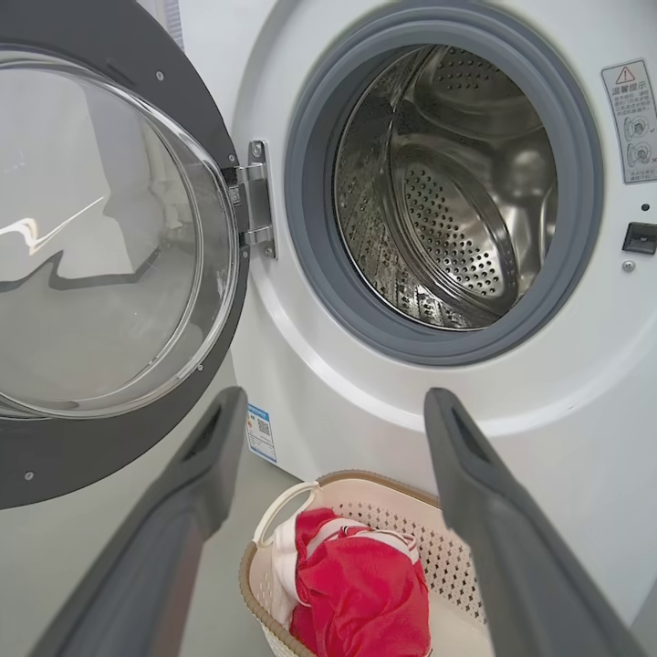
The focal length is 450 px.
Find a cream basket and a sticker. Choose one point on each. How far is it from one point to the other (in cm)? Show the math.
Cream basket: pixel (368, 498), depth: about 61.1 cm
Sticker: pixel (627, 78), depth: about 30.5 cm
Gap across the image: about 41.3 cm
Depth gap = 61.1 - 30.5 = 30.6 cm
Distance = sqrt(gap across the image^2 + depth gap^2) = sqrt(41.3^2 + 30.6^2) = 51.4 cm
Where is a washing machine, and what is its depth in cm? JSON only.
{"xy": [477, 199], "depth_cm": 76.3}
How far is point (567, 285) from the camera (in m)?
0.384
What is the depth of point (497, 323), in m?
0.440
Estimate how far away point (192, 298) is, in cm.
53.9
